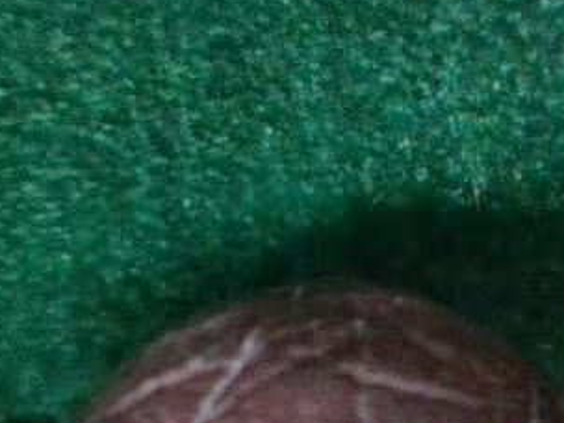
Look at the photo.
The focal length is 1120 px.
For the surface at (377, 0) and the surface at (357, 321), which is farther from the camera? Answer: The surface at (377, 0)
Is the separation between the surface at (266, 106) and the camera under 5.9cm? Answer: No
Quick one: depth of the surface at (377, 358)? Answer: 8.8cm
